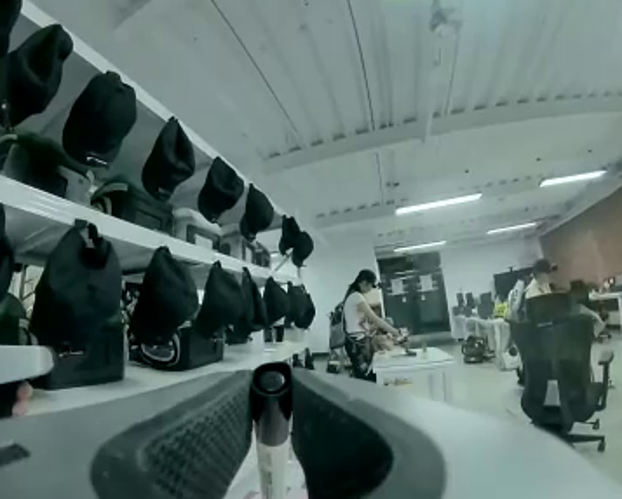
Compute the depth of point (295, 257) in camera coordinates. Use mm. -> 1800 mm
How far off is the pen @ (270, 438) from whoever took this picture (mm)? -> 101 mm
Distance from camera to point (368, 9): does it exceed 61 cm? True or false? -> true
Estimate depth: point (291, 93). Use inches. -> 76.0 in
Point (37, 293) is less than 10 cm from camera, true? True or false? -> false
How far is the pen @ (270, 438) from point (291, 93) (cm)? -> 227.2 cm
